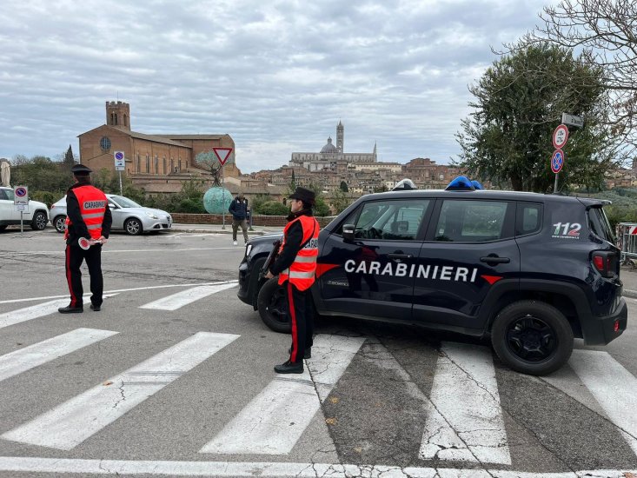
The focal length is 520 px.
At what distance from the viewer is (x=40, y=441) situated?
3365 mm

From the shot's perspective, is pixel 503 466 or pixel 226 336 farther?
pixel 226 336

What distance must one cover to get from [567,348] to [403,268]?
1650 millimetres

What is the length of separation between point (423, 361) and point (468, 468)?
1.99 m

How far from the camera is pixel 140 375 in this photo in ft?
15.1

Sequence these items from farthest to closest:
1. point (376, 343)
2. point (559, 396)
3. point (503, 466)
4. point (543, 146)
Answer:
1. point (543, 146)
2. point (376, 343)
3. point (559, 396)
4. point (503, 466)

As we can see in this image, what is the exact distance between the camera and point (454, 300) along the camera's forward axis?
16.5ft

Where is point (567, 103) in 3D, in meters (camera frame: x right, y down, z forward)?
(6.90, -3.75, 14.34)

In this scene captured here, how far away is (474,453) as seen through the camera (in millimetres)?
3340

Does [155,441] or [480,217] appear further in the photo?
[480,217]

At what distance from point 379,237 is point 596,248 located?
2.04 m

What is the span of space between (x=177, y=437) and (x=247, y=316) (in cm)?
337

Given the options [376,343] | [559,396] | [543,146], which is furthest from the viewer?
[543,146]

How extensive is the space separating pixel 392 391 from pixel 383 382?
0.19 meters

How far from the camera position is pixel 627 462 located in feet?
10.7

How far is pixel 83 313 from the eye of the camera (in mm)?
6828

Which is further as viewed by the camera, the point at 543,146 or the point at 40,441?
the point at 543,146

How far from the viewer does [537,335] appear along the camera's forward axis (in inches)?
191

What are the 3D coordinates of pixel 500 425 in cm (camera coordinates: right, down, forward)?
(133, 136, 376)

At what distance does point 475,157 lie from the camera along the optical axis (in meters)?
25.4

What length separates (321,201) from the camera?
29578mm

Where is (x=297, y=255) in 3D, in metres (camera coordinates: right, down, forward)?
(-0.19, 0.15, 4.69)

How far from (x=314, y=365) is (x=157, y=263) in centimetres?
757
